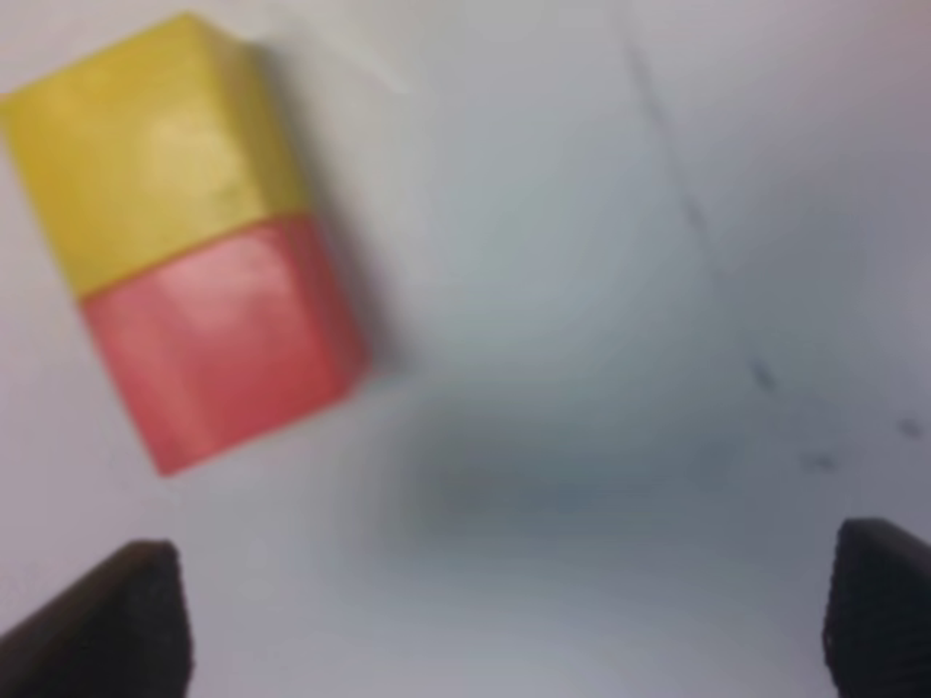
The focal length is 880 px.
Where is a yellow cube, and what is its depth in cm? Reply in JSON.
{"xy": [150, 149], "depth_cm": 16.0}
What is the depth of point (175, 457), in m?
0.170
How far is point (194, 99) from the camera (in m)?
0.159
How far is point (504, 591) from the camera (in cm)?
19.8
